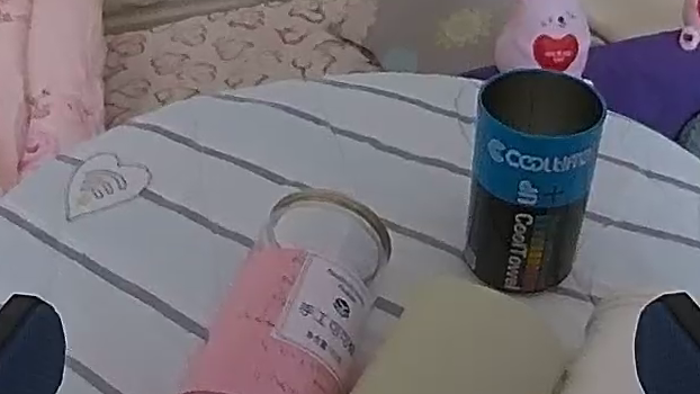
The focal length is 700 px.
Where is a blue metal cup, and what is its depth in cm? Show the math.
Position in the image: (526, 256)
Edges: (472, 170), (588, 194)
Size in pixels = √((588 - 472)² + (194 - 170)²) = 118 px
Real size ≈ 6.0 cm
Depth = focal length · real size / size in pixels = 700 · 6.0 / 118 = 35.6 cm
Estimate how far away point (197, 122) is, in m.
0.516
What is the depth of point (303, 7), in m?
1.703
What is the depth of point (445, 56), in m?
1.266
